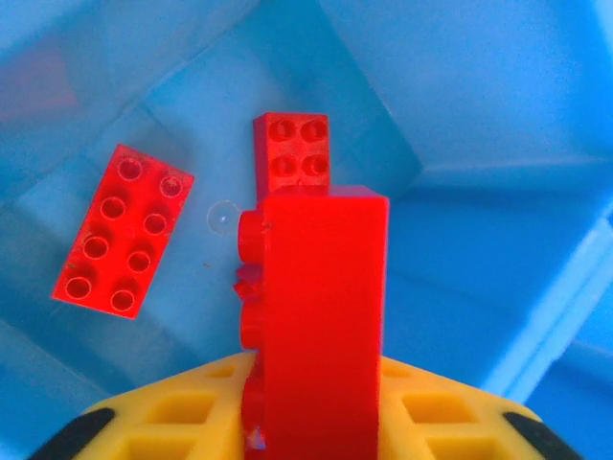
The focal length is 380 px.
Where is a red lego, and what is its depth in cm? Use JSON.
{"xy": [109, 268], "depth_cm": 14.6}
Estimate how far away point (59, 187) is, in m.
0.15
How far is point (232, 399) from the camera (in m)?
0.07
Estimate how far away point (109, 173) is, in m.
0.14
